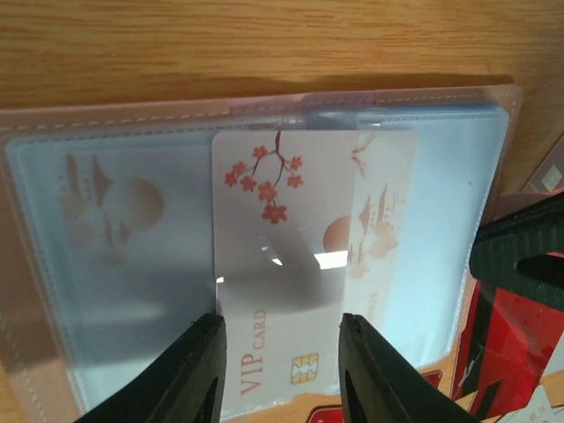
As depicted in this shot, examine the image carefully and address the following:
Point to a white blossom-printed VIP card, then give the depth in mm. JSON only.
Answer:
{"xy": [311, 265], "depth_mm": 101}

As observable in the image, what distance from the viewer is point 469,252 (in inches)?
5.08

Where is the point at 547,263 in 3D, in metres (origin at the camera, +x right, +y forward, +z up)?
(0.091, 0.122, -0.018)

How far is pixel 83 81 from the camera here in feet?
0.240

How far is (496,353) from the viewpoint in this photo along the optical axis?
18.4cm

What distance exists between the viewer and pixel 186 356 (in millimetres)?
70

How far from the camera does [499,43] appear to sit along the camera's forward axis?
110 millimetres

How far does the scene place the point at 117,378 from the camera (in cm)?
9.9

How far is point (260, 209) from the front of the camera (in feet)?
0.295

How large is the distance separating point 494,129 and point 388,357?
0.082 metres

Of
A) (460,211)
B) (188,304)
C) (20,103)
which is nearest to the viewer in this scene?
(20,103)

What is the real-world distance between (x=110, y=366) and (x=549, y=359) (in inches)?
9.44

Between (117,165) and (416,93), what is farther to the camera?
(416,93)

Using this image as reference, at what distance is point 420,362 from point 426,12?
0.426 ft

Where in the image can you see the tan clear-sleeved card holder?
(111, 120)

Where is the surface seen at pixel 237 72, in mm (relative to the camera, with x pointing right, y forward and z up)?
(-11, 84, 33)

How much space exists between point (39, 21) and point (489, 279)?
0.147 m

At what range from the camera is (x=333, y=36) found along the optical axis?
90mm

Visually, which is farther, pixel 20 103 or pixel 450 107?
pixel 450 107
